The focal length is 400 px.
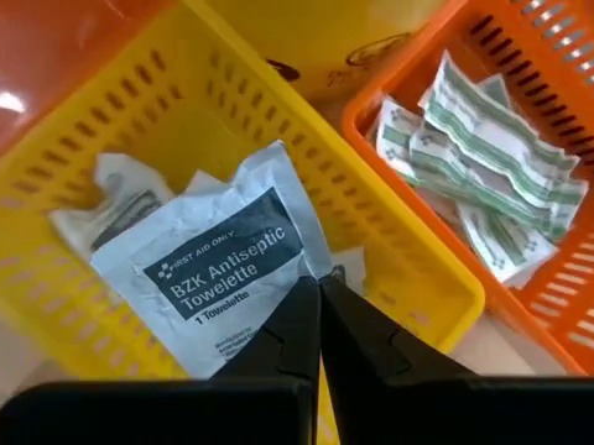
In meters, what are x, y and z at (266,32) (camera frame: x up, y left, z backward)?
(0.060, 0.010, -0.127)

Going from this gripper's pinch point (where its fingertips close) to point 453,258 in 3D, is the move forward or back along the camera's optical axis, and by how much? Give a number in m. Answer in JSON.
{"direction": "forward", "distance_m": 0.035}

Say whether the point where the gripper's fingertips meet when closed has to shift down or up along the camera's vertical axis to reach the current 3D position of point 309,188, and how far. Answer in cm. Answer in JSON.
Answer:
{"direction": "up", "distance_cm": 3.3}

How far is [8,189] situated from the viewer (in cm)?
12.5

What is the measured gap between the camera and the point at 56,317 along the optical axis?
12.9 centimetres

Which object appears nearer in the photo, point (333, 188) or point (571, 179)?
point (333, 188)

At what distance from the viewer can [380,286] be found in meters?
0.19

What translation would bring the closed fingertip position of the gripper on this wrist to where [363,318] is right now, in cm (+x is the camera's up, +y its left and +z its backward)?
(0.0, -0.6, 3.0)

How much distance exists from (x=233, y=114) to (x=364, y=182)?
67 millimetres

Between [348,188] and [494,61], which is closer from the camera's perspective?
[348,188]

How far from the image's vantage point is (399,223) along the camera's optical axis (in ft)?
0.47

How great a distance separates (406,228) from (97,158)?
12.0cm

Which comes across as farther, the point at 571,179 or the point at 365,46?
the point at 571,179

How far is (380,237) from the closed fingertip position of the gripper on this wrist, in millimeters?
64

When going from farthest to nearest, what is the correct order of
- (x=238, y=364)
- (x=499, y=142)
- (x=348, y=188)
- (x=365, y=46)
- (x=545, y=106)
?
(x=545, y=106) > (x=499, y=142) > (x=348, y=188) > (x=365, y=46) > (x=238, y=364)

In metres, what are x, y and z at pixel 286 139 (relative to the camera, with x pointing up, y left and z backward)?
(0.032, 0.004, -0.153)

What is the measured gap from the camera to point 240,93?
0.15 metres

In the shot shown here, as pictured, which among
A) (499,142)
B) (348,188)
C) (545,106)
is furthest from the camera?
(545,106)

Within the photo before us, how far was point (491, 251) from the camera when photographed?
0.18 m

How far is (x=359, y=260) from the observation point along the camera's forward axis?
0.18 m

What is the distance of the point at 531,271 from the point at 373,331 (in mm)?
161

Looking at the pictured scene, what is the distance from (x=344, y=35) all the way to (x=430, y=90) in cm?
6.5

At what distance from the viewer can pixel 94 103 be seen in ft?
0.42

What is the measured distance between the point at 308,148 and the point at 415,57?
0.160 feet

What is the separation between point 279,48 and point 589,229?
0.19 m

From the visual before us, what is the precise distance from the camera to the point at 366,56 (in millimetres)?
137

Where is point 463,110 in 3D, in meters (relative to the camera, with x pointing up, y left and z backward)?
(0.050, -0.074, -0.180)
